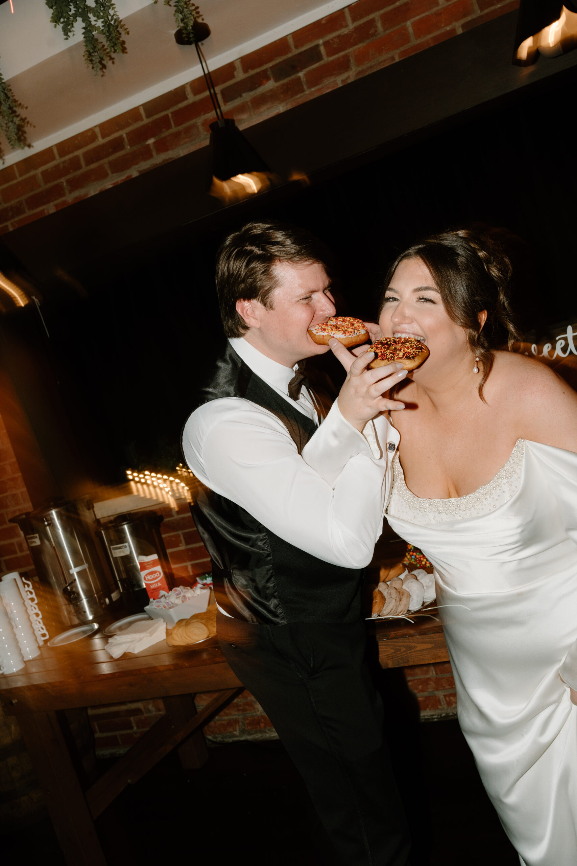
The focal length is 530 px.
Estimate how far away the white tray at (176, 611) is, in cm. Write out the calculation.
Opposite edges: (145, 610), (210, 592)
Actual span ≈ 33.4 cm
Span in the image = sqrt((210 - 145)^2 + (610 - 592)^2) = 67 px
Distance = focal length * actual span / span in the image = 530 * 33.4 / 67 = 264.2 cm
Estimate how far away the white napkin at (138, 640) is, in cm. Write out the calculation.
Opposite edges: (109, 653), (165, 623)
Actual span ≈ 30.4 cm
Span in the image = sqrt((165 - 109)^2 + (653 - 623)^2) = 64 px
Distance = focal length * actual span / span in the image = 530 * 30.4 / 64 = 251.8 cm
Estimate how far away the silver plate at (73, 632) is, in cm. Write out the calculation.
Opposite edges: (47, 644), (98, 625)
Actual span ≈ 29.0 cm
Span in the image = sqrt((98 - 47)^2 + (644 - 625)^2) = 54 px
Distance = focal length * actual span / span in the image = 530 * 29.0 / 54 = 284.6 cm
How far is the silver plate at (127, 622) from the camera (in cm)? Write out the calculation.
Opposite edges: (104, 633), (147, 613)
Actual span ≈ 24.6 cm
Span in the image = sqrt((147 - 104)^2 + (633 - 613)^2) = 47 px
Distance = focal length * actual span / span in the image = 530 * 24.6 / 47 = 277.4 cm
